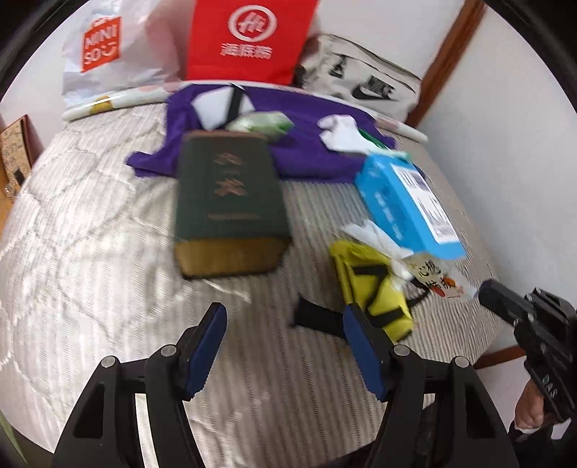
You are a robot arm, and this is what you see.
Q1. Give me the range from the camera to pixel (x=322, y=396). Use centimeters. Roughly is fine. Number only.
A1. 15

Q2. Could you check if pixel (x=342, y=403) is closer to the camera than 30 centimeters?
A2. Yes.

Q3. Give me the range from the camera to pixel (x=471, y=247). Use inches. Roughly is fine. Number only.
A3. 13

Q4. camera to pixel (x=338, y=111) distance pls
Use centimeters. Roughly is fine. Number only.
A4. 37

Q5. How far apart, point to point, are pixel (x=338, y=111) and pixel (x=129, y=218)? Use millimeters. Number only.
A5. 405

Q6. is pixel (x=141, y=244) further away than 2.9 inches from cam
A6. Yes.

